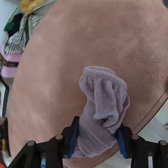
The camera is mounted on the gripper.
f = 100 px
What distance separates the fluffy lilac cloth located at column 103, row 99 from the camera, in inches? 3.3
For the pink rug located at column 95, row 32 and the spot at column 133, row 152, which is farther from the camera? pink rug located at column 95, row 32
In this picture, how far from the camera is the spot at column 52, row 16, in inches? 4.5
